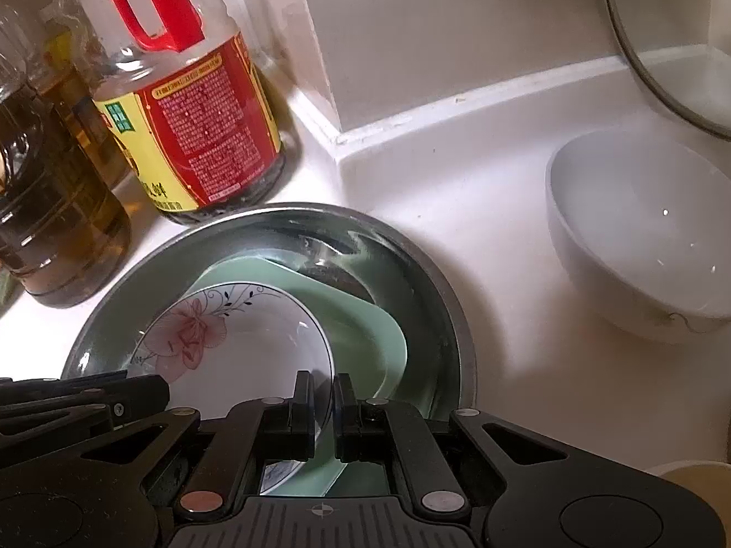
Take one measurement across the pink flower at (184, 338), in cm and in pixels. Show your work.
Actual size ≈ 2.6 cm
Edge pixels: (162, 317), (202, 356)
Size in pixels = sqrt((202 - 162)^2 + (356 - 317)^2) = 56 px
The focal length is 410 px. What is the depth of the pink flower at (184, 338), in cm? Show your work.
Distance = focal length * actual size / size in pixels = 410 * 2.6 / 56 = 19.0 cm
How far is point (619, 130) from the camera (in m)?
0.170
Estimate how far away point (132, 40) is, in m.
0.200
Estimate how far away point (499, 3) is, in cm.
18.9
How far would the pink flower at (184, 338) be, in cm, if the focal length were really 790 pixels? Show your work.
Distance = focal length * actual size / size in pixels = 790 * 2.6 / 56 = 36.7 cm
